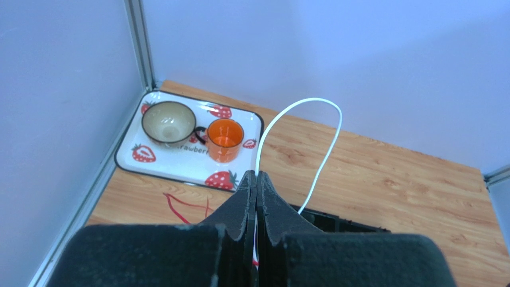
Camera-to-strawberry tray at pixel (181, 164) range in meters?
0.660
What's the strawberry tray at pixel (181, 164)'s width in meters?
0.343
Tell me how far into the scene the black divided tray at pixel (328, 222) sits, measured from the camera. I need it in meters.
0.601
